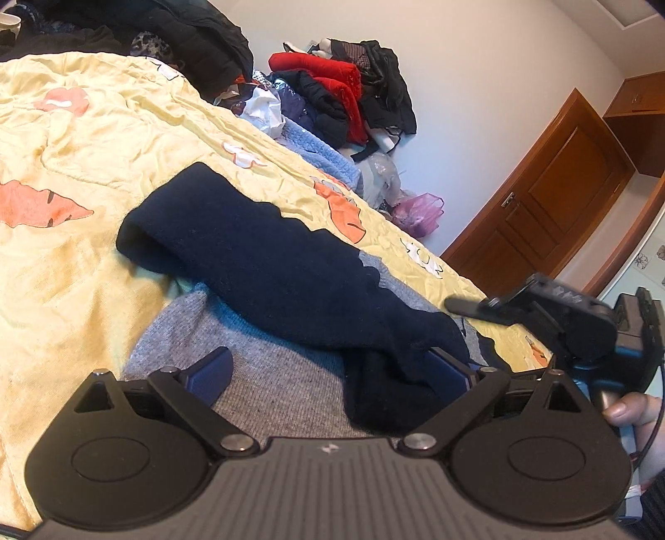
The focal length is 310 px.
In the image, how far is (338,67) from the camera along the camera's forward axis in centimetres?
130.8

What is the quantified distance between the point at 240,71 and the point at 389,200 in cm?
139.4

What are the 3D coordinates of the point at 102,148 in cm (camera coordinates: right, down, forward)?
(-19.3, -10.9, 19.6)

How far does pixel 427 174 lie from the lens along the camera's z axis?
2.105 m

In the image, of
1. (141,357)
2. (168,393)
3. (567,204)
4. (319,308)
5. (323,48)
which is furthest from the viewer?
(567,204)

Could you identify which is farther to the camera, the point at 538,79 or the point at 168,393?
the point at 538,79

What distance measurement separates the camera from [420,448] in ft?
0.186

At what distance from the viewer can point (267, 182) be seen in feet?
1.148

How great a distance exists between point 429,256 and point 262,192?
15.02 inches

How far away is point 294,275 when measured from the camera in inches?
8.00

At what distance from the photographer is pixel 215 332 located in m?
0.148

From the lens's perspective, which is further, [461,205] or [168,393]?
[461,205]

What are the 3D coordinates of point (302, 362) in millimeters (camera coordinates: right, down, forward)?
(-15, 48, 170)

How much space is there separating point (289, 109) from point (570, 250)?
236.4cm

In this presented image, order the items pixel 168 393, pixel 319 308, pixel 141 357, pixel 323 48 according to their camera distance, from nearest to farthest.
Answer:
1. pixel 168 393
2. pixel 141 357
3. pixel 319 308
4. pixel 323 48

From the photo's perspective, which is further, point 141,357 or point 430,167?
point 430,167

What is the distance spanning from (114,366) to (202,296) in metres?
0.063

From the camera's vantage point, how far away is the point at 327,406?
0.156m

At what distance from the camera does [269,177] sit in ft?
1.186

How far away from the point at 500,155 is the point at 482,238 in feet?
2.151

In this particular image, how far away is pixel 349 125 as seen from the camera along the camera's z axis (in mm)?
1531

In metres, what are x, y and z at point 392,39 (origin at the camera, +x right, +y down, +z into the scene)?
(0.455, -1.718, 1.743)

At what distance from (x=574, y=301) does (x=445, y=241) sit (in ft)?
7.344
